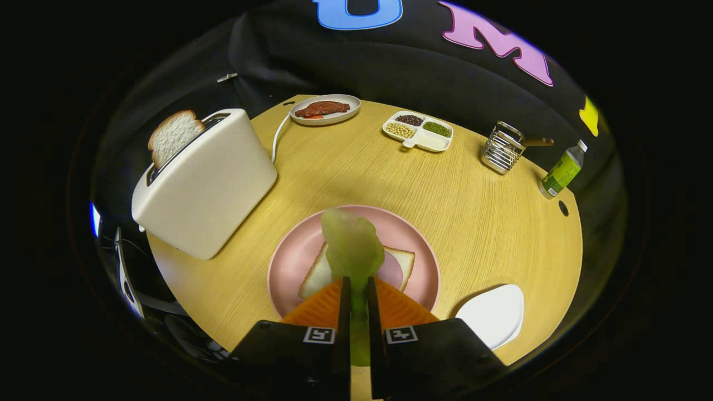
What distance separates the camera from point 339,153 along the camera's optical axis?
332 mm

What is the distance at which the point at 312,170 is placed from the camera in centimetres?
30.5

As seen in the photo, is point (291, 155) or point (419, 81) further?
point (419, 81)

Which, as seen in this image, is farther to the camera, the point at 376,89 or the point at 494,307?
the point at 376,89

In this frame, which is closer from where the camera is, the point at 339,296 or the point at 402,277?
the point at 339,296

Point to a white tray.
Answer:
[496, 315]

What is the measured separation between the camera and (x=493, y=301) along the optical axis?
0.548 ft

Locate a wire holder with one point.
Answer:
(501, 149)

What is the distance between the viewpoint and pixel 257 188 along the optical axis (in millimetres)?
240

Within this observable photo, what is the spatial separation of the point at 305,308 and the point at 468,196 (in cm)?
30.3

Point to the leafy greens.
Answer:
(352, 244)

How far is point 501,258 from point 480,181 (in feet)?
0.58

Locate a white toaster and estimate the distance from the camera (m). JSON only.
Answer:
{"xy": [208, 186], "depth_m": 0.159}

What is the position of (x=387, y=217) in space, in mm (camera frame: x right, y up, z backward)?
(32, -13, -222)

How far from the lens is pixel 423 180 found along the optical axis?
29.6 centimetres

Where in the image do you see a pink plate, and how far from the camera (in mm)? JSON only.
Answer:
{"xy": [290, 258], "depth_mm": 199}

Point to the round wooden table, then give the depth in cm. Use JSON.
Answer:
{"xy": [473, 211], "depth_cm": 26.0}

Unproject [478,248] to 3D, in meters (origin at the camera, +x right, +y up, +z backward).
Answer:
(0.171, -0.067, -0.223)

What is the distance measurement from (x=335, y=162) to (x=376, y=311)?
0.28 m

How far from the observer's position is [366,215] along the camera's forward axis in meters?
0.23

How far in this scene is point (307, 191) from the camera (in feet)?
0.91

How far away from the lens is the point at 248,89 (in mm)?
554

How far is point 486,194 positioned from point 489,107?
354mm
